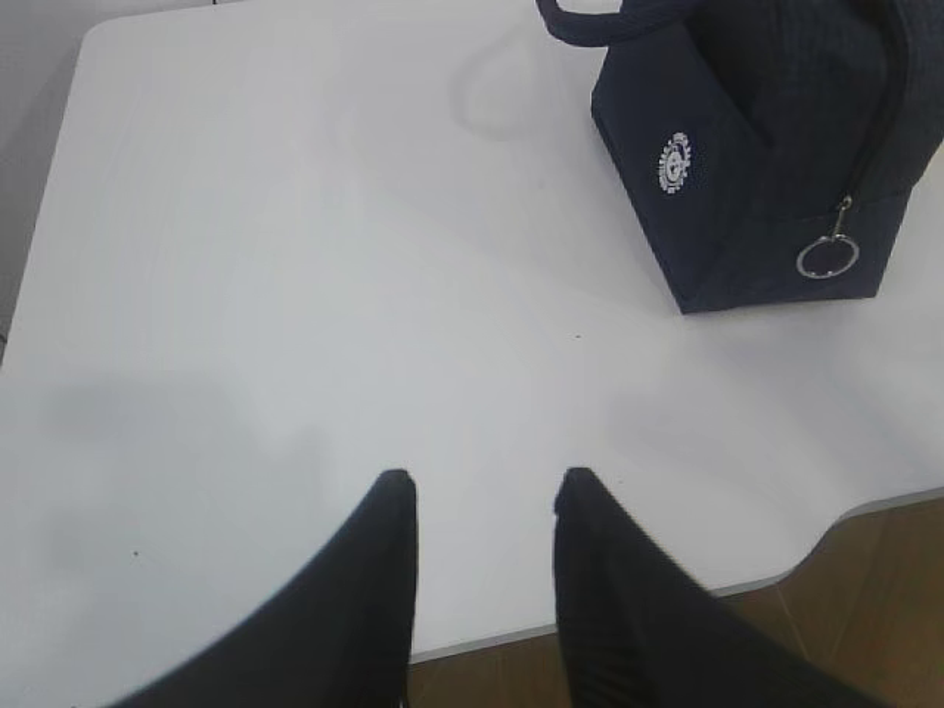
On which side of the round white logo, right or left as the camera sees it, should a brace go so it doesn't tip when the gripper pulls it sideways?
Left

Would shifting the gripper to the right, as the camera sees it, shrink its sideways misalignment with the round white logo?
Yes

